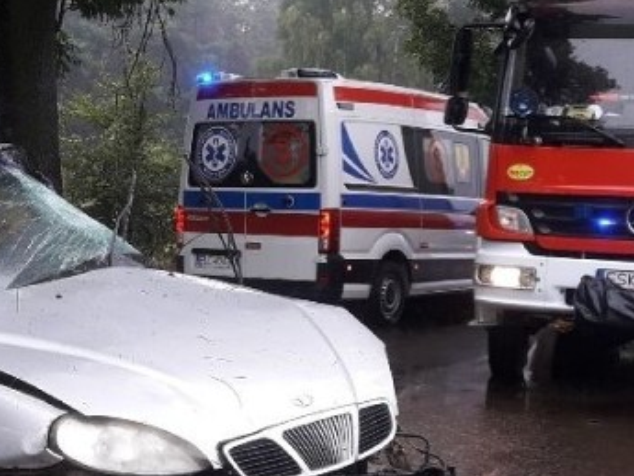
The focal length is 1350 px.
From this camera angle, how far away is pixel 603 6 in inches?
367

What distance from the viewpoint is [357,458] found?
4414 mm

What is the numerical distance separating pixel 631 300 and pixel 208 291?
173 inches

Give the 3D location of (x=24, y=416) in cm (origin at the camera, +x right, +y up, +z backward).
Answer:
(-84, -51, -384)

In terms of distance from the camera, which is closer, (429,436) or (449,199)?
(429,436)

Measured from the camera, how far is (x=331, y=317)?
201 inches

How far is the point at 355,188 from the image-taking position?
14.0 meters

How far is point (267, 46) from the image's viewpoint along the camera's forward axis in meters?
79.6

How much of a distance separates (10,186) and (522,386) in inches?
217

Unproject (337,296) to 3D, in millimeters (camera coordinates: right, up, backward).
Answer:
(203, -599, -13667)

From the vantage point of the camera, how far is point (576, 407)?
9403 mm

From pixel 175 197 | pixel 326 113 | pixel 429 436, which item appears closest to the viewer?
pixel 429 436

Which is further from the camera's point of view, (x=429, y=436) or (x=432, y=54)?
(x=432, y=54)

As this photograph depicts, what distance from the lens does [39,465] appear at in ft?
12.4

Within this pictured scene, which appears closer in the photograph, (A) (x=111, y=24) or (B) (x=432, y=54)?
(A) (x=111, y=24)

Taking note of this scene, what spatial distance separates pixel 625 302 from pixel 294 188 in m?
5.55

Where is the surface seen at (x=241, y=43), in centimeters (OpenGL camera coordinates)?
(-442, 1130, -7980)

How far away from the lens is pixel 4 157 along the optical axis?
5.84 m

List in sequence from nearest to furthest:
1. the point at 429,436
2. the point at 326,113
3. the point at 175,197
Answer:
the point at 429,436
the point at 326,113
the point at 175,197

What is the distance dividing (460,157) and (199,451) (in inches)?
491

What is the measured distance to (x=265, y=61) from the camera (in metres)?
63.7

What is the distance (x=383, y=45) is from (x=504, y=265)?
45261 mm

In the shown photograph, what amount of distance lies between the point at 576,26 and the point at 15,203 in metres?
4.96
